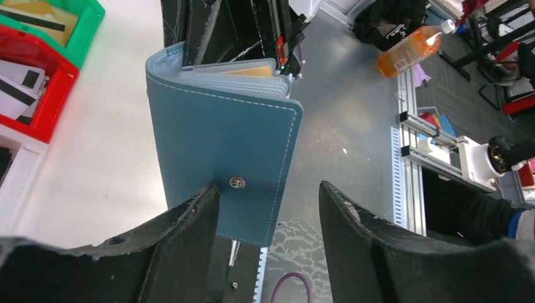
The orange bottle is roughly 7.6 centimetres across.
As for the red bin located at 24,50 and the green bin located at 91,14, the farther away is the green bin.
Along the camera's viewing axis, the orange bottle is 72.5 centimetres out.
